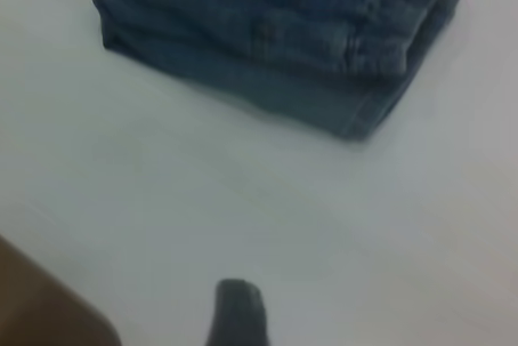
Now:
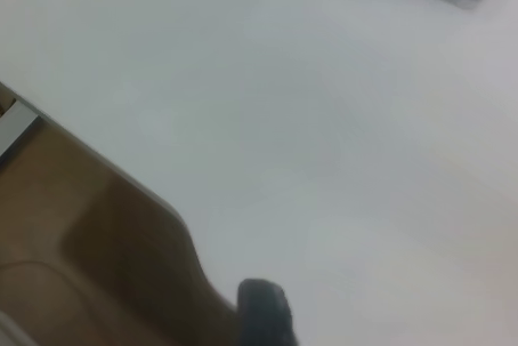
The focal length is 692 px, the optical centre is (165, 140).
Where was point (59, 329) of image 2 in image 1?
out of view
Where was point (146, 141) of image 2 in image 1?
[86, 259]
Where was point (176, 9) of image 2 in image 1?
[116, 143]
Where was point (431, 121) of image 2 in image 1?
[328, 248]
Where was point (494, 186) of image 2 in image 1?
[378, 305]
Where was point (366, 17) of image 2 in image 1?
[275, 157]
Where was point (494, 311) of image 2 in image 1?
out of view
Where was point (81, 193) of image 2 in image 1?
[13, 300]
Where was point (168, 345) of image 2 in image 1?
out of view
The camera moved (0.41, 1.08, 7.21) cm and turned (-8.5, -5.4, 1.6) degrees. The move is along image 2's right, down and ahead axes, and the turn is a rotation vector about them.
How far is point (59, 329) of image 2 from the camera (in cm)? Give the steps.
Match in image 1: out of view, so can't triangulate
Depth by eye ≈ 152.1 cm
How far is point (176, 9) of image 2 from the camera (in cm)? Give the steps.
Match in image 1: (116, 143)
Lens distortion: small
With the camera's turn undone = (116, 143) rotated by (8.5, 5.4, -1.6) degrees = (180, 40)
Disparity in y = 40 − 9 = 31 px
Pixels from centre = 40 − 140 = -100 px
Depth = (focal length × move down − pixels from centre × move ahead) / disparity = (692 × 1.08 − (-100) × 7.21) / 31 = (747.36 − (-721)) / 31 = 1468.36 / 31 = 47.4 cm
